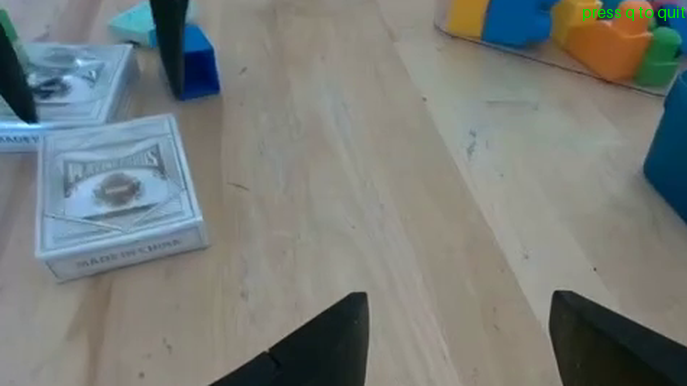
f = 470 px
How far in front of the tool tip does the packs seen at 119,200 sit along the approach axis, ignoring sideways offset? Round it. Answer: 11 cm
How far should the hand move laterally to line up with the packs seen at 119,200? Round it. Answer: left: 15 cm
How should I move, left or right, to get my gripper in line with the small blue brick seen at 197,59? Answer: left
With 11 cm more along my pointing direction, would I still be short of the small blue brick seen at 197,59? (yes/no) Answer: yes
